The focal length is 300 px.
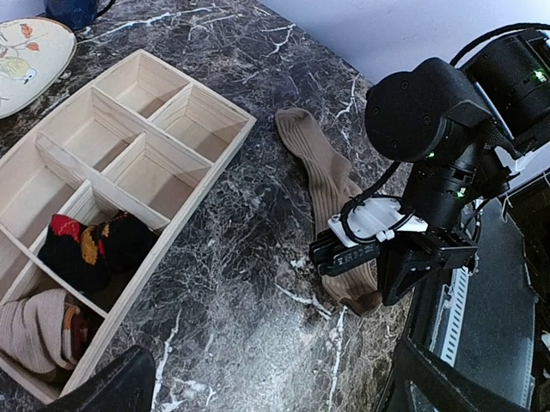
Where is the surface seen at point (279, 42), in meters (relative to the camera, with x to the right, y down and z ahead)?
(0.022, -0.302, 0.485)

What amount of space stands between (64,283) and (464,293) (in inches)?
20.99

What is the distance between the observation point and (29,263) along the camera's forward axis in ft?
0.538

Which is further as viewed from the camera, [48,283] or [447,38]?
[447,38]

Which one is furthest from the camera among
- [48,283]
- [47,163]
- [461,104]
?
[47,163]

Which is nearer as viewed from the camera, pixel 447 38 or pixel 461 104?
pixel 461 104

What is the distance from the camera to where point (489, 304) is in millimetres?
425

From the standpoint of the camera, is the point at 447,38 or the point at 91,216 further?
the point at 447,38

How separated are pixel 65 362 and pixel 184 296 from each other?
119 mm

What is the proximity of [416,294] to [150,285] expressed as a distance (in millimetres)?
333

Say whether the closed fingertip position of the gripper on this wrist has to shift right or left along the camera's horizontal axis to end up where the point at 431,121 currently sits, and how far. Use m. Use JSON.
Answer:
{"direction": "right", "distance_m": 0.086}

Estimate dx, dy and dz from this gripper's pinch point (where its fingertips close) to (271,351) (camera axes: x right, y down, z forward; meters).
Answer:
(0.001, 0.081, 0.161)

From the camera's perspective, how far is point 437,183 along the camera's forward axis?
0.669 feet

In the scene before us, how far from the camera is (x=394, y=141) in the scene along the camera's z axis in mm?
156

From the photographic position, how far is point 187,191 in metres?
0.287

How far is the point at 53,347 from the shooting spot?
14.6cm

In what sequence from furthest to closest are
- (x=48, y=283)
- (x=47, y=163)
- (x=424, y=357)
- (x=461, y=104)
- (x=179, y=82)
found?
(x=179, y=82) → (x=47, y=163) → (x=48, y=283) → (x=461, y=104) → (x=424, y=357)

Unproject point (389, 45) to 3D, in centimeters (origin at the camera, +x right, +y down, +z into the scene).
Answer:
(26.5, -35.1, 53.6)

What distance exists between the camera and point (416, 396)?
0.075 meters

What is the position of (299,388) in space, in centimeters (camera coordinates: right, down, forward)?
(3.1, 17.5, 24.7)

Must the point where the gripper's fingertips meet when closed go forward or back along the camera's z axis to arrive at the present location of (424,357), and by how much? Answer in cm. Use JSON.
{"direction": "back", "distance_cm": 2.0}

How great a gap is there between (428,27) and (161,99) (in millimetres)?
543

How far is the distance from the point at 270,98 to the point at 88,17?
30.3 centimetres

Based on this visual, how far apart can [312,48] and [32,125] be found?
1.639 feet

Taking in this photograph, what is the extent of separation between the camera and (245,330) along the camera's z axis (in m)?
0.254

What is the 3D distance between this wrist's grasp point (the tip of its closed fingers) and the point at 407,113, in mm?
142

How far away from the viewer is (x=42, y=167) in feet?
0.744
